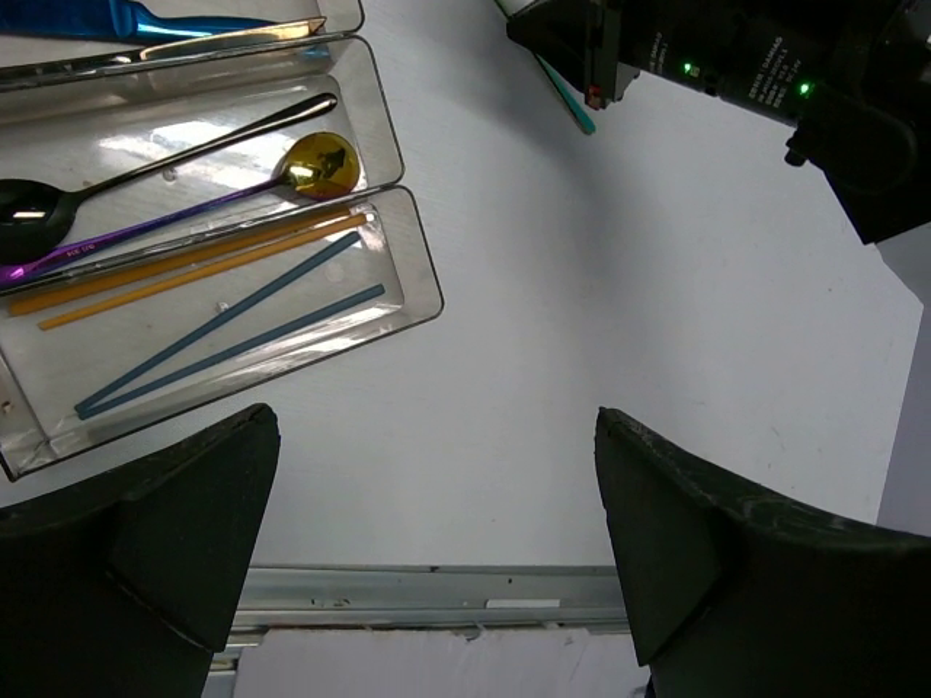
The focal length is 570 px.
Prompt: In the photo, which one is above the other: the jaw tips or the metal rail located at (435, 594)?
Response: the jaw tips

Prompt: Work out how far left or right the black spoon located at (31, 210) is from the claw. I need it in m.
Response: left 0.202 m

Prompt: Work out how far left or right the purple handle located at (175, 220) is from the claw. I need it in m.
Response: left 0.153 m

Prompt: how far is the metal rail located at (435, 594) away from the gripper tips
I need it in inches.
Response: 12.9 in

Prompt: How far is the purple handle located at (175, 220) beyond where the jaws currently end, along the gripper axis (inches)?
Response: 7.0 in

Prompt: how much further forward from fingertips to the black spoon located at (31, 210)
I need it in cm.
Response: 14.6 cm

